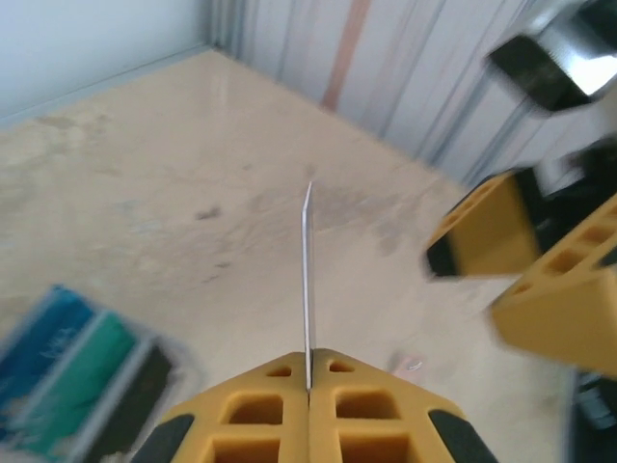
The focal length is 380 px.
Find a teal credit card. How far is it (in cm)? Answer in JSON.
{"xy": [52, 419], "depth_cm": 23.5}
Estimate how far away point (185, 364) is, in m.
0.329
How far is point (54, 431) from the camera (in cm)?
23.5
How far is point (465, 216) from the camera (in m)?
0.198
